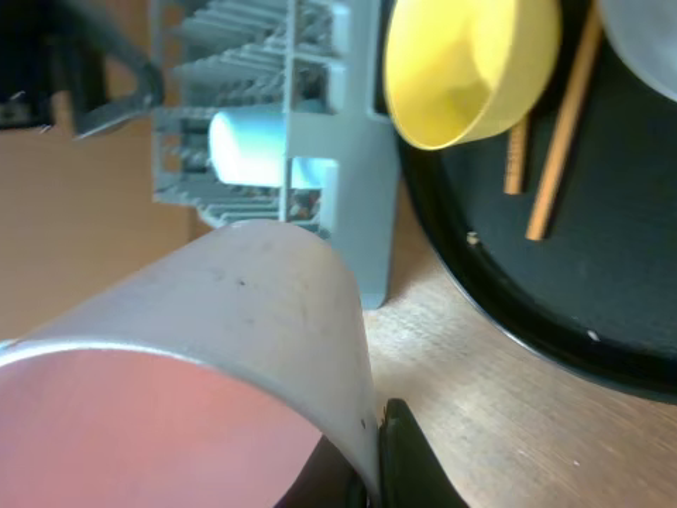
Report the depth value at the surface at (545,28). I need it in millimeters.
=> 225 millimeters
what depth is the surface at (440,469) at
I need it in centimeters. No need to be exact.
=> 6 centimeters
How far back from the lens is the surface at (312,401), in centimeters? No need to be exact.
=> 6 centimeters
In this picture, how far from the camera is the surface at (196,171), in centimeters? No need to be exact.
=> 72 centimeters
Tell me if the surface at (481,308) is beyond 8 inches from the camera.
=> yes
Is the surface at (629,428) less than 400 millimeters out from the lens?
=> yes
